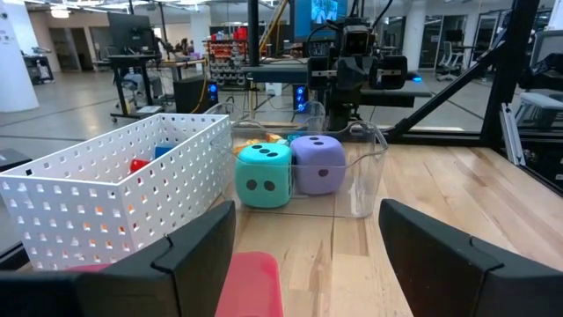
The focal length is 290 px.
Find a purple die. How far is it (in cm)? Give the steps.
Pixel: (318, 150)
Edge pixels: (315, 136), (324, 192)
Size in the image = √((324 − 315)² + (192 − 136)²) = 57 px
True size ≈ 9.7 cm
Depth = focal length × true size / size in the image = 290 × 9.7 / 57 = 49.4 cm
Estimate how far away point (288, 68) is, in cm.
127.0
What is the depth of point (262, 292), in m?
0.248
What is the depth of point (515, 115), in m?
0.683
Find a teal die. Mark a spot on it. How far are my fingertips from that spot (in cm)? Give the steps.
Where the fingertips would meet: at (310, 211), depth ≈ 11.0 cm
Teal die: at (262, 166), depth ≈ 41.2 cm
Ahead = object depth − fingertip depth = 41.2 − 11.0 = 30.2 cm
Right of the fingertips ≈ -4.1 cm
Down from the fingertips ≈ -1.1 cm
Straight-line distance = √(ahead² + right² + down²) = √(30.2² + (-4.1)² + (-1.1)²) = 30.5 cm
